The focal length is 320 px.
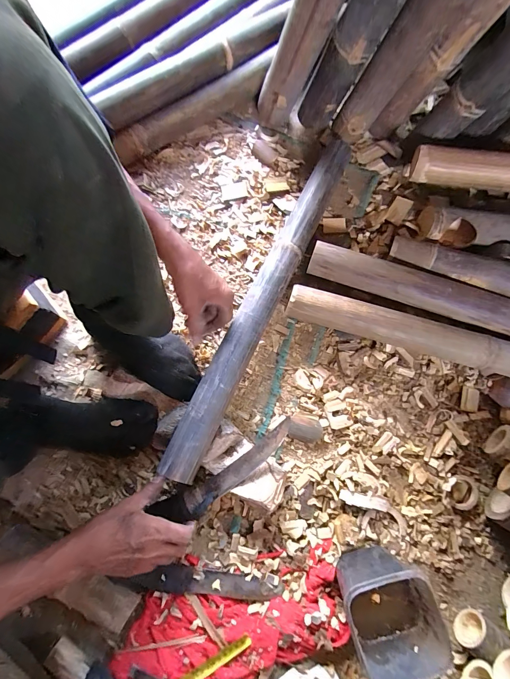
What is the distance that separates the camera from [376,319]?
533 millimetres

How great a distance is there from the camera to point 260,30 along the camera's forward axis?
61.8 centimetres

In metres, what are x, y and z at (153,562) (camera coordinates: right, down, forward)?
(-0.141, 0.310, 0.441)

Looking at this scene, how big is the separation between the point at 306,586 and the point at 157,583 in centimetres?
23.0

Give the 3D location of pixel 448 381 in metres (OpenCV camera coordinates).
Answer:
(0.349, 0.075, 0.573)

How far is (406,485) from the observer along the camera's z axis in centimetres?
54.3

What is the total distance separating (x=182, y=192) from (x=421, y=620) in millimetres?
809

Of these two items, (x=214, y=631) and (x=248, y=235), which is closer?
(x=214, y=631)

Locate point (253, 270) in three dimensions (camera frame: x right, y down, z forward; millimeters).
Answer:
(-3, -131, 605)

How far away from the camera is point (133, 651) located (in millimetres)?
469

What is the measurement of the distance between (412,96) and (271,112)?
258 mm

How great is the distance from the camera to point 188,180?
64.4 cm

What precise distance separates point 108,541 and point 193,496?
0.411 feet

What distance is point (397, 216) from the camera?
61.8cm

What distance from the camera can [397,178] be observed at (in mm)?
648

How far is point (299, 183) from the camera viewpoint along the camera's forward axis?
64.0 cm

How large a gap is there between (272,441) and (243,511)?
0.461 ft

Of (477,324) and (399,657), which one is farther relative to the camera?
(477,324)

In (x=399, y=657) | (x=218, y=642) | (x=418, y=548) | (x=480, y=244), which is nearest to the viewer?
(x=399, y=657)

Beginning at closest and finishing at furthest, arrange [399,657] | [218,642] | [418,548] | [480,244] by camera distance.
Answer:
1. [399,657]
2. [218,642]
3. [418,548]
4. [480,244]

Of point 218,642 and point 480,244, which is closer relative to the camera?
point 218,642

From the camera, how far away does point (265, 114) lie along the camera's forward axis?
0.65 meters

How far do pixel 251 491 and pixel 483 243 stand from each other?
599 millimetres
